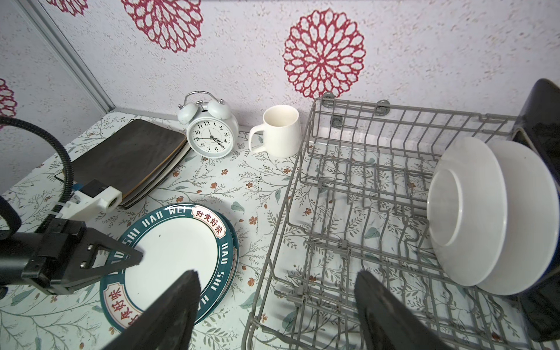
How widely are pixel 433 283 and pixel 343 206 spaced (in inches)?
6.65

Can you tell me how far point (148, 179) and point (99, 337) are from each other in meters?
0.246

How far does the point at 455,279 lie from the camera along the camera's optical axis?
246 mm

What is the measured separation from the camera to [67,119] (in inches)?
24.36

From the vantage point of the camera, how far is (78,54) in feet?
1.939

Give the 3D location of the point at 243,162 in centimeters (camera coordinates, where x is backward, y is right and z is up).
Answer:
(-47.8, -8.2, 2.1)

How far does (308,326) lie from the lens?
0.904ft

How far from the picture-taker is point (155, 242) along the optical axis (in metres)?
0.341

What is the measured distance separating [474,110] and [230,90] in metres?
0.553

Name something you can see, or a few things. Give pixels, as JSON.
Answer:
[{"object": "grey wire dish rack", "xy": [363, 145]}]

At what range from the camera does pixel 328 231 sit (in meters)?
0.353

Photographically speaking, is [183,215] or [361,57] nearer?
[183,215]

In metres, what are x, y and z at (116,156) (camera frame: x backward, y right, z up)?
(-0.459, -0.378, 0.034)

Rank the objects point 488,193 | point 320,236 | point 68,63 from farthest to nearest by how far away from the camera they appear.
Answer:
point 68,63
point 320,236
point 488,193

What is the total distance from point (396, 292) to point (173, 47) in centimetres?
66.4

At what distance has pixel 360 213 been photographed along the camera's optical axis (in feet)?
1.233

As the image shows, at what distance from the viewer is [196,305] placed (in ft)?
0.298

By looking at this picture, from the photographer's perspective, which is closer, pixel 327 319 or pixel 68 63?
pixel 327 319
